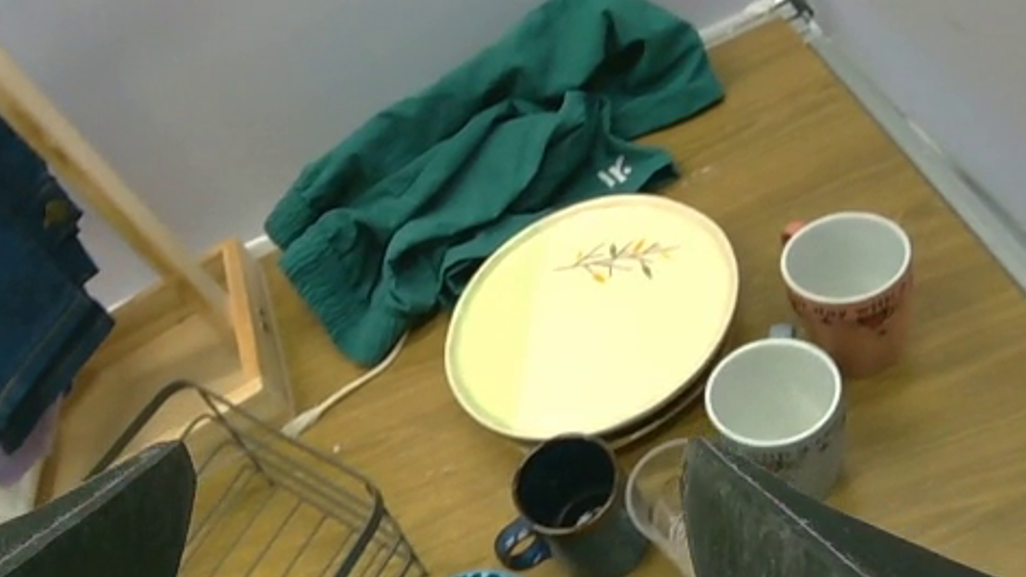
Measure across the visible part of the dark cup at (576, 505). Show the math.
Actual size: about 7.7 cm
Endpoints: (567, 568), (587, 438)
Apparent size = sqrt((587 - 567)^2 + (568 - 438)^2) = 132 px
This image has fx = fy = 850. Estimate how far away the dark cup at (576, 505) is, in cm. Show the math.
Depth = focal length * actual size / apparent size = 850 * 7.7 / 132 = 49.6 cm
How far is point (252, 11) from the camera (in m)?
0.754
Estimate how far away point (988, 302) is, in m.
0.521
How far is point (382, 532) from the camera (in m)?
0.610
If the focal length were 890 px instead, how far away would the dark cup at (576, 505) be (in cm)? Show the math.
Depth = focal length * actual size / apparent size = 890 * 7.7 / 132 = 51.9 cm
